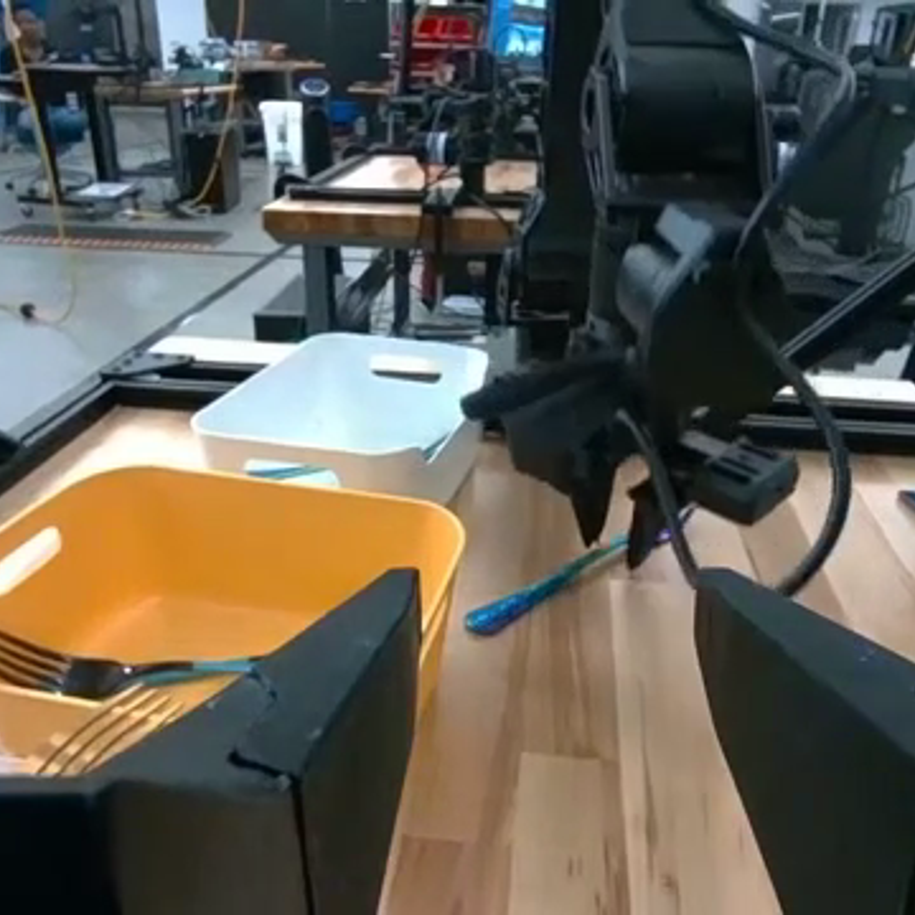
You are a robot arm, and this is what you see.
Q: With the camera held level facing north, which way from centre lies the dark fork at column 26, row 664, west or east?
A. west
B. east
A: A. west
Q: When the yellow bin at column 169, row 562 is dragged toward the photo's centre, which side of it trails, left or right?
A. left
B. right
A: A. left
